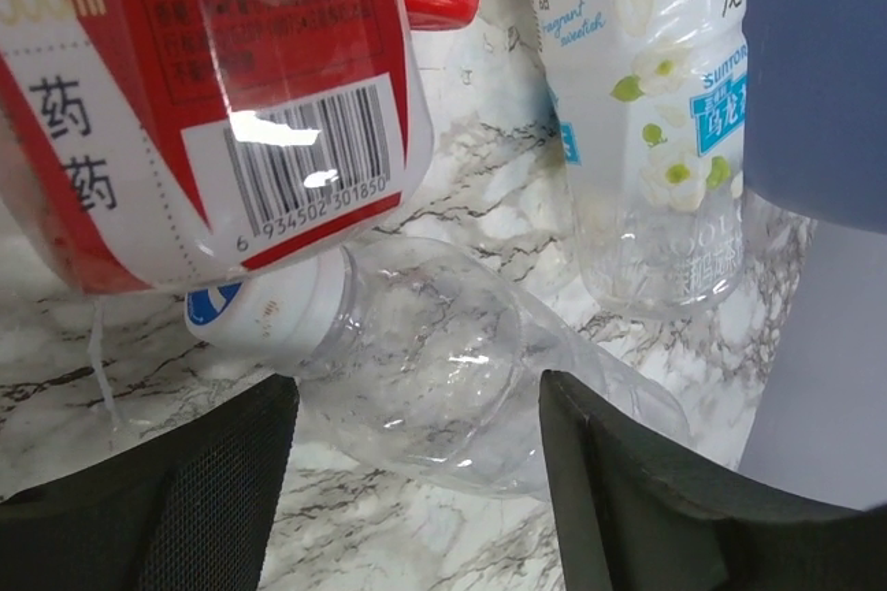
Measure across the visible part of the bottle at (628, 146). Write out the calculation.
Physical span ~ 5.9 cm
Edge pixels: (564, 146), (742, 146)
Span in pixels = 742 - 564 = 178 px
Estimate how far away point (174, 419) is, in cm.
15.2
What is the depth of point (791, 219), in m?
0.475
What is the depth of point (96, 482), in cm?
7.9
